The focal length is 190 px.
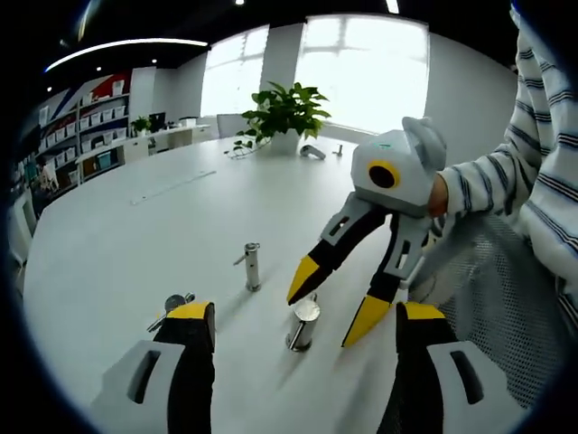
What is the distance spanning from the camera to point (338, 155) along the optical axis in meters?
1.00

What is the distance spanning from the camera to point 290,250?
0.28m

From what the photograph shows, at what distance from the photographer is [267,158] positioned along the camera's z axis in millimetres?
751

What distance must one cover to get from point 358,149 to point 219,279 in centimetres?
21.1

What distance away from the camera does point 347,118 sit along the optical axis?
85.73 inches

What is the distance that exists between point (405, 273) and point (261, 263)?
18.3 cm

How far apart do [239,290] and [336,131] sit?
8.040ft

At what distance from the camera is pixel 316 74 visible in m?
2.05

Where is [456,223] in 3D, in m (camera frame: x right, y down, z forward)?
(0.228, 0.005, 0.214)

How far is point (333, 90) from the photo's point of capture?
81.57 inches

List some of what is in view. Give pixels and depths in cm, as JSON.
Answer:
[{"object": "potted plant", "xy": [284, 108], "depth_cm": 74.8}]

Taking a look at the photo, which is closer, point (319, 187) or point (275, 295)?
point (275, 295)

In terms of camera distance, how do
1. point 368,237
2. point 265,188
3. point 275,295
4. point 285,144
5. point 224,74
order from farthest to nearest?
1. point 224,74
2. point 285,144
3. point 265,188
4. point 368,237
5. point 275,295

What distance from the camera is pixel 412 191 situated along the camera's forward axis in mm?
131

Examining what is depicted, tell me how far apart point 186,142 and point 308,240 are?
3351 mm

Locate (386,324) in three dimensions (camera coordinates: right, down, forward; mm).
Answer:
(100, 122, 185)

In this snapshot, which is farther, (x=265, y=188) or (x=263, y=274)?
(x=265, y=188)

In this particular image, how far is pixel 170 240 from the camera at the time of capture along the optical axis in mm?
254
